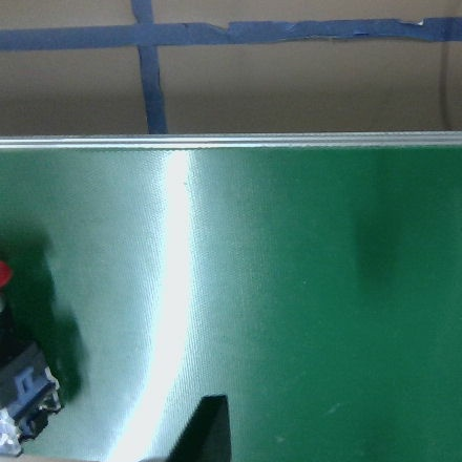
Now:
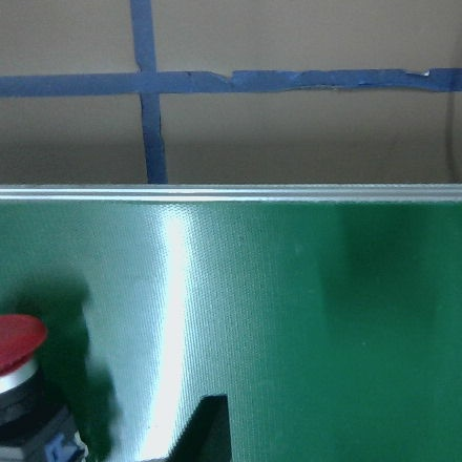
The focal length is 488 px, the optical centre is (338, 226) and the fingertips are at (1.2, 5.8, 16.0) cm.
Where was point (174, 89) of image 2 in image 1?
[172, 41]
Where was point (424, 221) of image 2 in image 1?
[417, 166]
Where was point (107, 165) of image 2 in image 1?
[108, 118]
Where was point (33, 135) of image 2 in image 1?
[33, 89]
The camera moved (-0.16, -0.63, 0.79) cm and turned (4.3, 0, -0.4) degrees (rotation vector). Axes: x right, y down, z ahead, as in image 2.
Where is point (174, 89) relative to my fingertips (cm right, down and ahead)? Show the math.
Match in image 1: (172, 41)
Lens distortion: small
Corrected for the turn = (172, 41) rotated by (-4.3, 0, 0.4) degrees = (177, 81)
Disparity in y = 81 - 89 = -8 px, too small to triangulate
Estimated depth: about 23.0 cm
Right of the camera = (x - centre x) * depth / focal length = (174 - 338) * 23.0 / 488 = -7.7 cm
Down from the camera = (y - centre y) * depth / focal length = (89 - 226) * 23.0 / 488 = -6.5 cm
From the fingertips = (right, down, depth) - fingertips = (-7.7, -6.5, 23.0) - (1.2, 5.8, 16.0) = (-8.9, -12.3, 7.0) cm
Would closing now pinch that exact spot? no
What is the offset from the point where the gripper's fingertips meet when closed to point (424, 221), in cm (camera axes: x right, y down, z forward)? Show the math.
Match in image 1: (417, 166)
Lens distortion: small
Corrected for the turn = (417, 166) rotated by (-4.3, 0, 0.4) degrees = (417, 203)
Disparity in y = 203 - 221 = -18 px
Pixels from centre = 203 - 226 = -23 px
Depth = (focal length * move down - pixels from centre * move ahead) / disparity = (488 * (-0.63) - (-23) * 0.79) / (-18) = (-307.44 - (-18.17)) / (-18) = -289.27 / (-18) = 16.1 cm
Right of the camera = (x - centre x) * depth / focal length = (424 - 338) * 16.1 / 488 = 2.8 cm
Down from the camera = (y - centre y) * depth / focal length = (221 - 226) * 16.1 / 488 = -0.2 cm
From the fingertips = (right, down, depth) - fingertips = (2.8, -0.2, 16.1) - (1.2, 5.8, 16.0) = (1.6, -6.0, 0.1) cm
Would closing now pinch that exact spot? no
